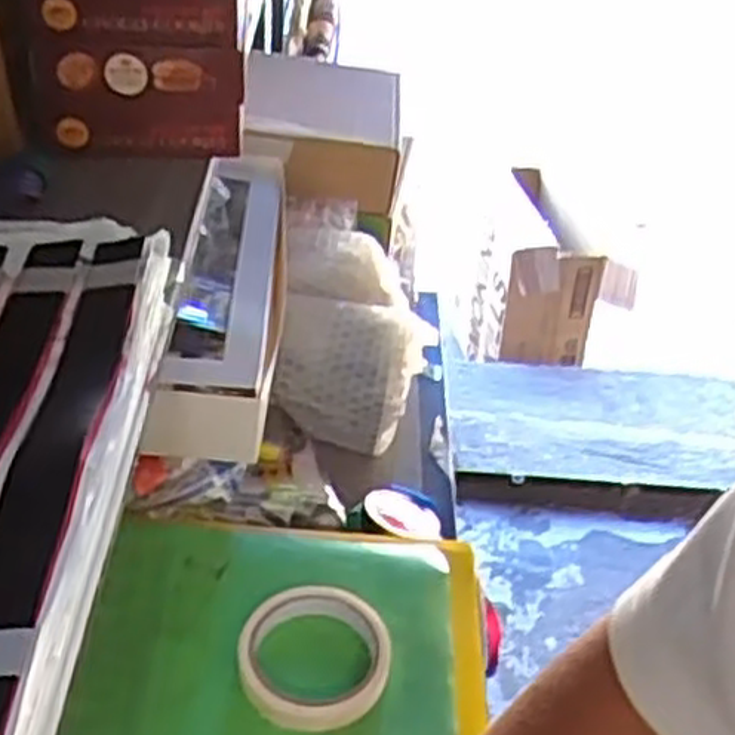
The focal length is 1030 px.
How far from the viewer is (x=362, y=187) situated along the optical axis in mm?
1036

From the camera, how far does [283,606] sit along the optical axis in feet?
2.219

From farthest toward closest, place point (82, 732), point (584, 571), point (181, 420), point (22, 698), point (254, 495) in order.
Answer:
point (584, 571) → point (254, 495) → point (181, 420) → point (82, 732) → point (22, 698)

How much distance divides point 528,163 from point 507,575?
138.0 centimetres

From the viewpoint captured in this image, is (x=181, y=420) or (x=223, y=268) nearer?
(x=181, y=420)

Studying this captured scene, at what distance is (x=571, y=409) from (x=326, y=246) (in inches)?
60.20

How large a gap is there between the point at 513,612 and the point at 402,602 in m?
1.111

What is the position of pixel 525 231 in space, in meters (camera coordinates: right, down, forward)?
(0.449, -0.384, 2.930)

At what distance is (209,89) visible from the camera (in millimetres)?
660

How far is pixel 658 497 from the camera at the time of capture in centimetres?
197.1

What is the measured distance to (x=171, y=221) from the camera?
0.693m

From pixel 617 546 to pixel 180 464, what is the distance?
4.285 ft

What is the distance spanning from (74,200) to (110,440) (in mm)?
252

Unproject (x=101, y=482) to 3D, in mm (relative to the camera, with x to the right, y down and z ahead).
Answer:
(-106, 46, 419)

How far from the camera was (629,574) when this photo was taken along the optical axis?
182.6 centimetres

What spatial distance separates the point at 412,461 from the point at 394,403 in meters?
0.072

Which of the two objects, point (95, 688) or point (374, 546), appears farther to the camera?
point (374, 546)

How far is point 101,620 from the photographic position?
681 millimetres

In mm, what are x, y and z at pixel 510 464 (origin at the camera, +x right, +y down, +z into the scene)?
(280, 190, 2007)

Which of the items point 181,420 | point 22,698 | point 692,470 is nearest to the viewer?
point 22,698

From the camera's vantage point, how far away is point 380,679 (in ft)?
2.071

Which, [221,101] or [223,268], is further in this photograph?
[223,268]

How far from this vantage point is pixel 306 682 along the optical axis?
65.9cm
